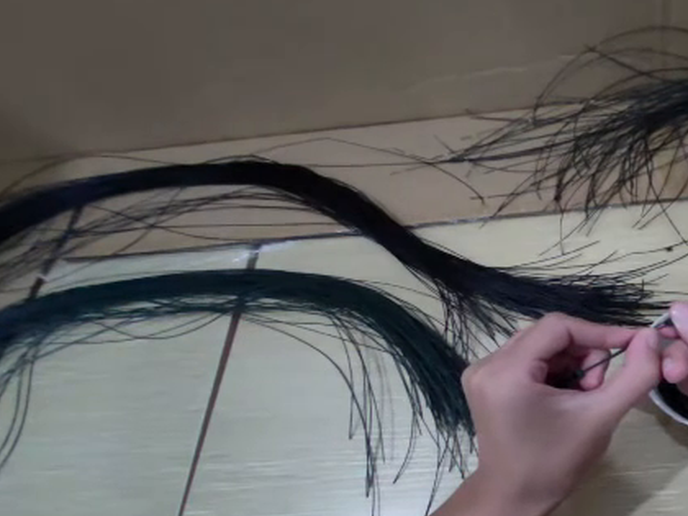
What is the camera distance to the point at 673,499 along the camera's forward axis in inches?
8.50

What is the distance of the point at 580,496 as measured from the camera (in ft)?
0.800

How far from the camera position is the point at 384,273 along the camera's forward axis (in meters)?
0.432

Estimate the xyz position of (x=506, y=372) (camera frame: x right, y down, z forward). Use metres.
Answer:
(0.055, 0.054, 0.190)

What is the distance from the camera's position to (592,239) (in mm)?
382

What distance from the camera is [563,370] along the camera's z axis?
216mm

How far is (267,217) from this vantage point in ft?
1.742

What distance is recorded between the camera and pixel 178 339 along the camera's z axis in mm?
470

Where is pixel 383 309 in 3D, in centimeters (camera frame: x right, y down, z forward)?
(2.3, 4.6, 40.6)

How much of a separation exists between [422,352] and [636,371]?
7.50 inches

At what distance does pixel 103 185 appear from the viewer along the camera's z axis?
635mm

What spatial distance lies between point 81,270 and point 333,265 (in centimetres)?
21.6

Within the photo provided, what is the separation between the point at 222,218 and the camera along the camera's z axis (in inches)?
21.64

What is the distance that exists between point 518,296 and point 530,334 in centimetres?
17.2

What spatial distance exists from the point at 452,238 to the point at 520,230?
0.054 metres

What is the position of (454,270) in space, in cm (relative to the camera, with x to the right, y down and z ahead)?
(7.5, 0.7, 40.9)
